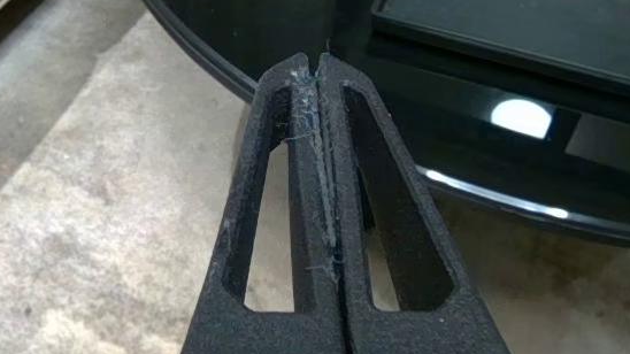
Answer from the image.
- pixel (x=594, y=315)/pixel (x=567, y=113) farther from lens: pixel (x=594, y=315)
- pixel (x=507, y=36) depth from viewpoint: 56.6 cm
- pixel (x=43, y=269) camera range: 91.8 cm
